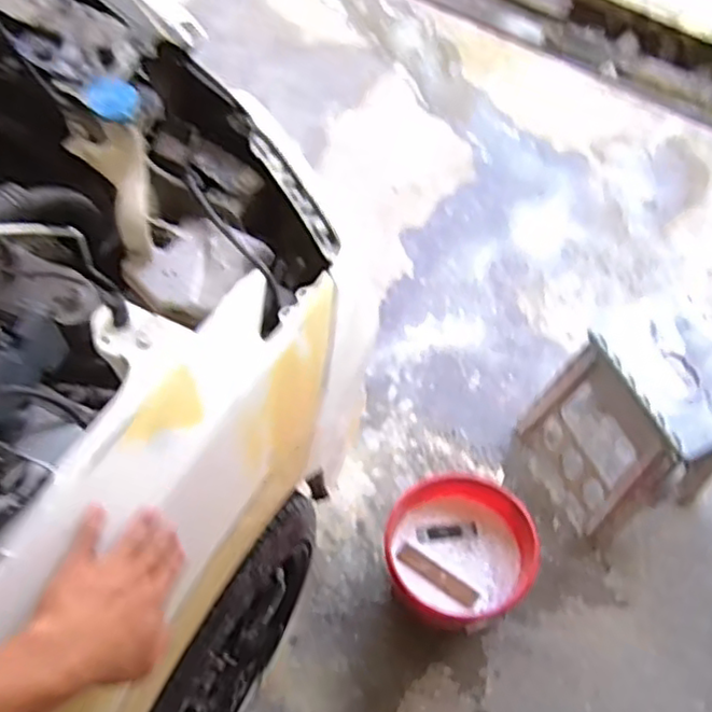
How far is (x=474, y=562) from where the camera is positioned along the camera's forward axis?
4.147 ft

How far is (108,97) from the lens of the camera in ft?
3.20

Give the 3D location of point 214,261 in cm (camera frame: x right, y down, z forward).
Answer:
(-21.0, -13.3, 110.0)

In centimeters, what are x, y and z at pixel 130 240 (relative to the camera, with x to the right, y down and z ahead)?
(-31.5, -15.3, 103.9)

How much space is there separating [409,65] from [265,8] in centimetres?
50.6

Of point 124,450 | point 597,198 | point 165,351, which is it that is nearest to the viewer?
point 124,450

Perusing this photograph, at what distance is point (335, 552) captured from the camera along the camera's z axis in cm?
144.7

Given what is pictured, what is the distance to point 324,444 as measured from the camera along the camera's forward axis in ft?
3.63

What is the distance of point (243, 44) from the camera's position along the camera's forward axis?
7.539ft

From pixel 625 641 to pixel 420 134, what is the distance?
4.819ft

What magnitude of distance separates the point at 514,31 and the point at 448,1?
242mm

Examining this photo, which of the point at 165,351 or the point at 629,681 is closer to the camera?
the point at 165,351

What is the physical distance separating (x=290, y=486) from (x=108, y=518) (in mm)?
324

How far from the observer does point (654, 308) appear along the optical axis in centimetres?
131.6

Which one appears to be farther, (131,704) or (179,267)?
(179,267)

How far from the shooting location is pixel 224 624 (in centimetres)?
83.2

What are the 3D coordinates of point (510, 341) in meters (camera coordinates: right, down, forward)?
(0.380, -0.023, 1.758)

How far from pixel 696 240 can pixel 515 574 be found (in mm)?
1191

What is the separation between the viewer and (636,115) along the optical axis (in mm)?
2172

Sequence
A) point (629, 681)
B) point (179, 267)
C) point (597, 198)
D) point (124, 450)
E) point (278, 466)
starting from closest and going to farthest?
point (124, 450)
point (278, 466)
point (179, 267)
point (629, 681)
point (597, 198)

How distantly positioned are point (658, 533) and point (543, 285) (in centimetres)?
69.5

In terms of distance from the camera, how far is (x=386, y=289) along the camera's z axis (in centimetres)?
180.0

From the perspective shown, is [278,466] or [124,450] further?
[278,466]
